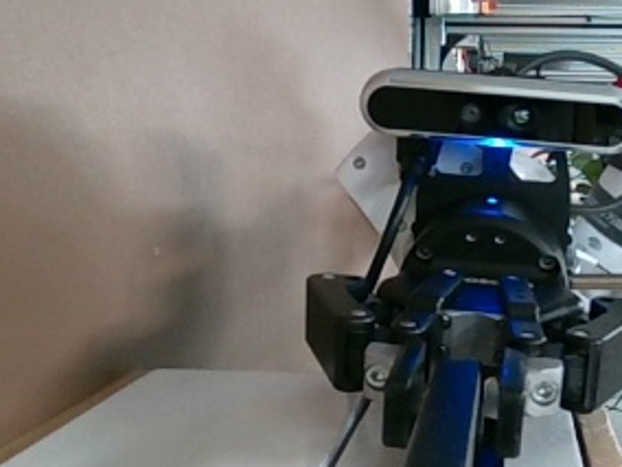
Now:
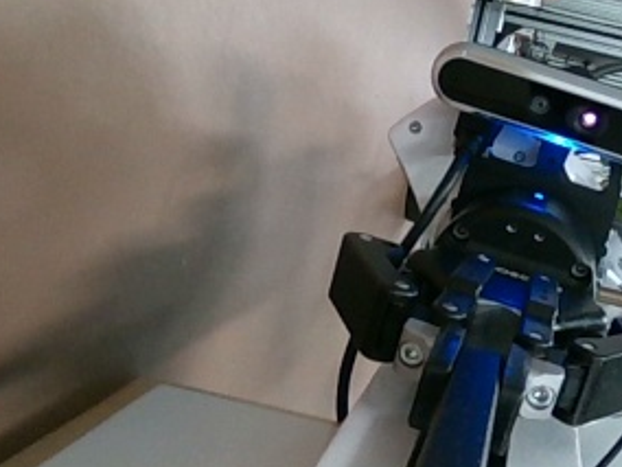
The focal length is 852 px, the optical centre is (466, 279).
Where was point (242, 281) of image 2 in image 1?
[226, 282]
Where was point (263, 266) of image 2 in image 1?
[246, 268]
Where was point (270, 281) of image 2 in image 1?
[256, 285]
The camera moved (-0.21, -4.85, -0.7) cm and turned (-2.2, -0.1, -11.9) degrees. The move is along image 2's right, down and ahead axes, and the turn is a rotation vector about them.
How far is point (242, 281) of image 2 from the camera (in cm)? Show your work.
Match in image 1: (226, 282)
Lens distortion: small
With the camera's turn undone = (226, 282) rotated by (2.2, 0.1, 11.9) degrees = (235, 200)
Disparity in y = 200 - 281 = -81 px
Pixels from centre = 200 - 279 = -79 px
Depth = (focal length * move down - pixels from centre * move ahead) / disparity = (852 * (-4.85) - (-79) * (-0.7)) / (-81) = (-4132.2 - 55.3) / (-81) = -4187.5 / (-81) = 51.7 cm
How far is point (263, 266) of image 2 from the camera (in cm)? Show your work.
Match in image 1: (246, 268)
Lens distortion: small
With the camera's turn undone = (246, 268) rotated by (2.2, 0.1, 11.9) degrees = (257, 190)
Disparity in y = 190 - 266 = -76 px
Pixels from centre = 190 - 279 = -89 px
Depth = (focal length * move down - pixels from centre * move ahead) / disparity = (852 * (-4.85) - (-89) * (-0.7)) / (-76) = (-4132.2 - 62.3) / (-76) = -4194.5 / (-76) = 55.2 cm
